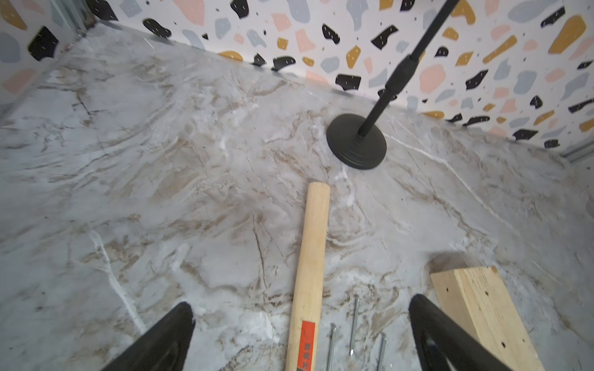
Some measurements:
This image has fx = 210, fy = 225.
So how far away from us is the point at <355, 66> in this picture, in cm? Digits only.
43.0
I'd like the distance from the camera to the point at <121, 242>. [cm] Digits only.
23.1
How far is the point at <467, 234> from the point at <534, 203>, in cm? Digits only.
21.4
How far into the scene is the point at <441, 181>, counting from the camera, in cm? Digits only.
38.8
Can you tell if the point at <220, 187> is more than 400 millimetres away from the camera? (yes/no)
no
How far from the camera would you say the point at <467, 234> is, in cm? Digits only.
34.7
